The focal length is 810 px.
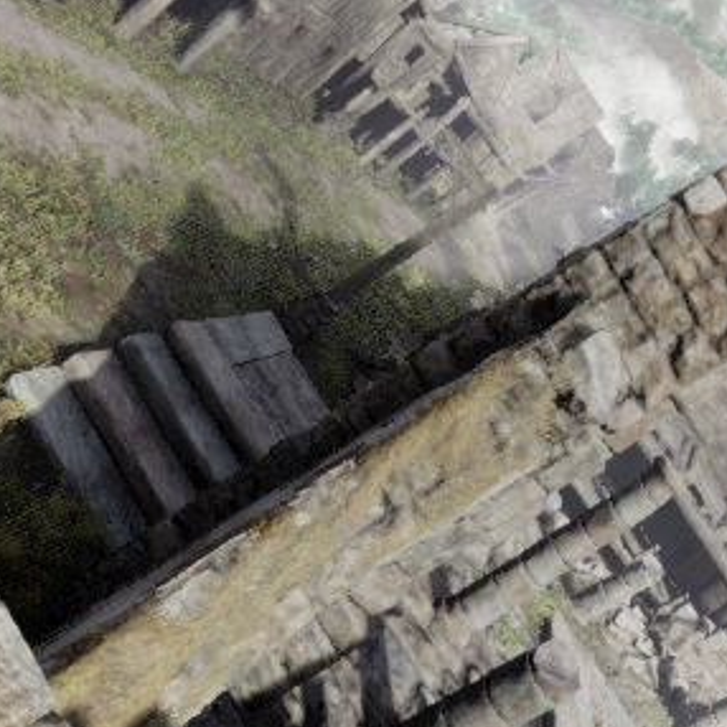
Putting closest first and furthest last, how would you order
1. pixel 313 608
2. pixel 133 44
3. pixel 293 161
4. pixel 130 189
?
pixel 313 608 → pixel 130 189 → pixel 133 44 → pixel 293 161

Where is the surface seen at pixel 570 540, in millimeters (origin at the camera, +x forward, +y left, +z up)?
(11621, -2962, -2406)

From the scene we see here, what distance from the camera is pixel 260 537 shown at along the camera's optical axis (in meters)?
5.50

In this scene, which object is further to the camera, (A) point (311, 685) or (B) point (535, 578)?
(B) point (535, 578)

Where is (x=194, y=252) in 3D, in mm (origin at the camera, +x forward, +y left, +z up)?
(14131, 2779, 1961)

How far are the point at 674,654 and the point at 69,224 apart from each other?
1776 cm

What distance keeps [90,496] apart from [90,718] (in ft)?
14.8

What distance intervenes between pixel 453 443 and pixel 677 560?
22058 millimetres

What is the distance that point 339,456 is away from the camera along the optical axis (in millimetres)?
5924

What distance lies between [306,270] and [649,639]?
12.1m

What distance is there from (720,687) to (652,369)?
703 inches

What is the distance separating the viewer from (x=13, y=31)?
1253cm

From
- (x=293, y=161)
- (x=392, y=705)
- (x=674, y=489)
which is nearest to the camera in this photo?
(x=392, y=705)

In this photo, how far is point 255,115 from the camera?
21883mm

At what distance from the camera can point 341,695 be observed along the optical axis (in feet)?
30.5

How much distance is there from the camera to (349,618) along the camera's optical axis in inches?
295

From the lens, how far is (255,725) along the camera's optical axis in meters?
7.90

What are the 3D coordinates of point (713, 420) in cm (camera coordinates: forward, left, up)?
(2439, -1082, -170)

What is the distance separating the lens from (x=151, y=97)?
15786mm

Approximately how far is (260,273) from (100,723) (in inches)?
472

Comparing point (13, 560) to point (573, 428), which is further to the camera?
point (13, 560)

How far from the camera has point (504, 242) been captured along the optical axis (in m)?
59.4

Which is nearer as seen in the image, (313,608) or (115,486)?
(313,608)
